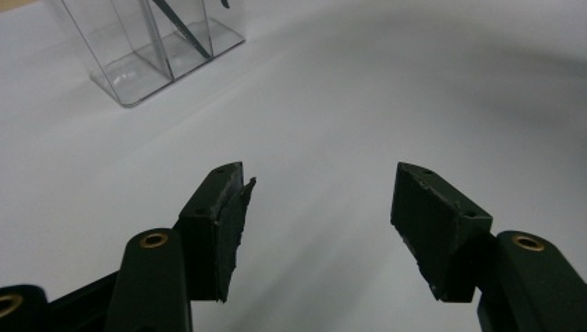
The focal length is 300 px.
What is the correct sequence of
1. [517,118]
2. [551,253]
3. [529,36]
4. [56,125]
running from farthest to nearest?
[529,36] → [517,118] → [56,125] → [551,253]

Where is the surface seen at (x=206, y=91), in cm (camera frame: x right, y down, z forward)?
(-7.1, -6.0, 24.4)

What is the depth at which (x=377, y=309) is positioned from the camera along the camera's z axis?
0.16m

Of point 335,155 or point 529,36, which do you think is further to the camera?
point 529,36

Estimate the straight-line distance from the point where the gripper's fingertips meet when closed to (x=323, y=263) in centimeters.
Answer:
7.7

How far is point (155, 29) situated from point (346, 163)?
16.3cm

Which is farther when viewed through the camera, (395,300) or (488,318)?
(395,300)

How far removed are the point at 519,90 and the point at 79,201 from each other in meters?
0.36

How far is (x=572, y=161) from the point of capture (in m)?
0.23

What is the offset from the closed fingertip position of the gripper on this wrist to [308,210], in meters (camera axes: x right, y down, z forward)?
(-0.001, 0.021, 0.077)

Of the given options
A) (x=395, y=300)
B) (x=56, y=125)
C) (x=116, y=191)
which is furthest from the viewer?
(x=56, y=125)

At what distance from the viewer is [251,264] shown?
6.69 inches

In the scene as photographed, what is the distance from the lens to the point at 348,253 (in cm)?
17.6

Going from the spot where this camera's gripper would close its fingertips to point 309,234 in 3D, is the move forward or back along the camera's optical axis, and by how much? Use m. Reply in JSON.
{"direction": "forward", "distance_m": 0.069}

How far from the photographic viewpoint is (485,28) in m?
0.32

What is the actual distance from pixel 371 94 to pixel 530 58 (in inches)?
7.09

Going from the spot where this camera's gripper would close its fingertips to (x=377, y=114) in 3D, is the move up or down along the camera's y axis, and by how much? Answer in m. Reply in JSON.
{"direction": "up", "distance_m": 0.049}

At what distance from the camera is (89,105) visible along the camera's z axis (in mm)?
229

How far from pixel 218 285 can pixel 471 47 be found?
33.4 cm

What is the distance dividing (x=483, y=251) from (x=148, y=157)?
20.0cm

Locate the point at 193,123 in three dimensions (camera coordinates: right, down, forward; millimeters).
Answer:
(-75, -32, 225)

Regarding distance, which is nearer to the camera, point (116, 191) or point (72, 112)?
point (116, 191)

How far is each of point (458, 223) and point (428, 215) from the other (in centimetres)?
1.2

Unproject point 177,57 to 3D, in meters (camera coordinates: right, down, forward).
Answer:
(-0.092, -0.086, 0.237)

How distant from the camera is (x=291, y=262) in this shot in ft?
0.56

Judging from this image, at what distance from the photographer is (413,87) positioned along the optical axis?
10.25 inches

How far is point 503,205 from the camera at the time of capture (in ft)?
0.66
